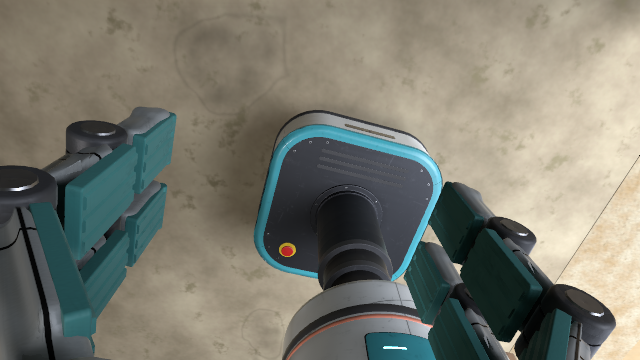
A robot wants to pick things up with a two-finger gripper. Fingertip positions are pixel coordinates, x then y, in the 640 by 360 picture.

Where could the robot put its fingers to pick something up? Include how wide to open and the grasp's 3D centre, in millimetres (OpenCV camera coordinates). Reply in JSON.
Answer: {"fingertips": [[276, 249], [297, 251]], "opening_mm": 58, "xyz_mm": [-93, 200, 1136]}

